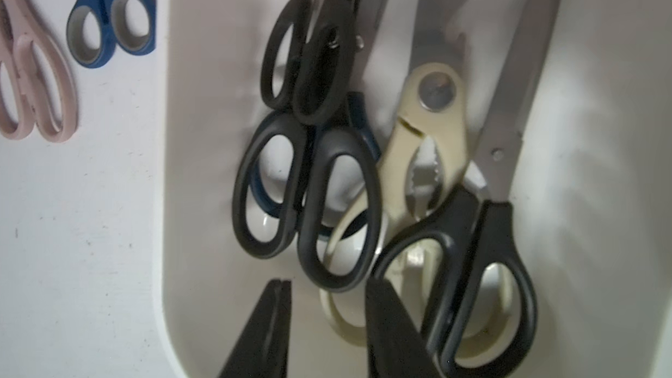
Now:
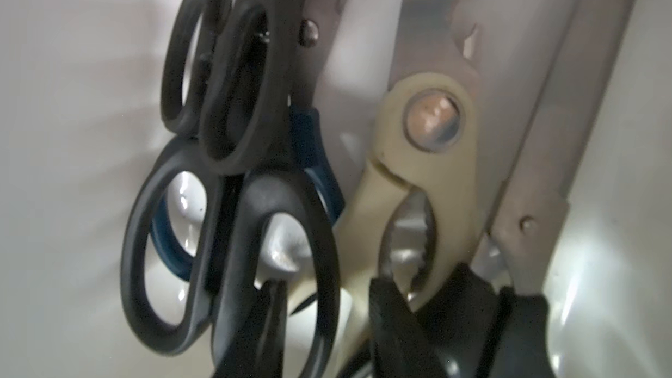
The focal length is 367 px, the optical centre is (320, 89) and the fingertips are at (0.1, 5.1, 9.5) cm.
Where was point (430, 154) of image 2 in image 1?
[435, 113]
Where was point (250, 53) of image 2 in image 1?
[323, 56]
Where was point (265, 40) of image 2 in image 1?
[333, 46]
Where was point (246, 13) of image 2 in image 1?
[323, 29]
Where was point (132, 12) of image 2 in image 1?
[244, 34]
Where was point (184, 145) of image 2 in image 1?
[279, 116]
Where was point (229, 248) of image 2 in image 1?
[309, 178]
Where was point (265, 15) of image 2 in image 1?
[334, 31]
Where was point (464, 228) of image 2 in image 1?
[458, 163]
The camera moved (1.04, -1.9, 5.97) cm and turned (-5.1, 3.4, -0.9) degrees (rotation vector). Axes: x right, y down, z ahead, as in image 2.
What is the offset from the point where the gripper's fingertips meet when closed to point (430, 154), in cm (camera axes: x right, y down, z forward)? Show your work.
Same point in image 1: (435, 113)
Lens distortion: small
With the camera's turn undone = (435, 113) rotated by (5.1, -3.4, 0.9) degrees = (411, 82)
Parallax in y = 82 − 154 = -72 px
Pixels from centre = 82 − 89 = -7 px
Depth = (focal length × move down − pixels from centre × move ahead) ÷ parallax = (367 × (-1.9) − (-7) × 5.97) ÷ (-72) = (-697.3 − (-41.79)) ÷ (-72) = -655.51 ÷ (-72) = 9.1 cm
Right of the camera = (x − centre x) × depth ÷ focal length = (430 − 320) × 9.1 ÷ 367 = 2.7 cm
Down from the camera = (y − centre y) × depth ÷ focal length = (154 − 89) × 9.1 ÷ 367 = 1.6 cm
Offset = (right, down, depth) − fingertips = (2.7, 1.6, 9.1) − (0.1, 5.1, 9.5) = (2.6, -3.5, -0.4) cm
Would the fingertips close on that exact spot? no
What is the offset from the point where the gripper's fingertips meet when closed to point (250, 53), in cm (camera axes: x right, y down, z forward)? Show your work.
Same point in image 1: (323, 56)
Lens distortion: small
With the camera's turn undone = (323, 56) rotated by (5.1, -3.4, 0.9) degrees = (302, 23)
Parallax in x = 302 − 250 = 52 px
Pixels from centre = 302 − 320 = -18 px
Depth = (focal length × move right − pixels from centre × move ahead) ÷ parallax = (367 × 1.04 − (-18) × 5.97) ÷ 52 = (381.68 − (-107.46)) ÷ 52 = 489.14 ÷ 52 = 9.4 cm
Right of the camera = (x − centre x) × depth ÷ focal length = (250 − 320) × 9.4 ÷ 367 = -1.8 cm
Down from the camera = (y − centre y) × depth ÷ focal length = (53 − 89) × 9.4 ÷ 367 = -0.9 cm
Offset = (right, down, depth) − fingertips = (-1.8, -0.9, 9.4) − (0.1, 5.1, 9.5) = (-1.9, -6.0, -0.1) cm
Would the fingertips close on that exact spot? no
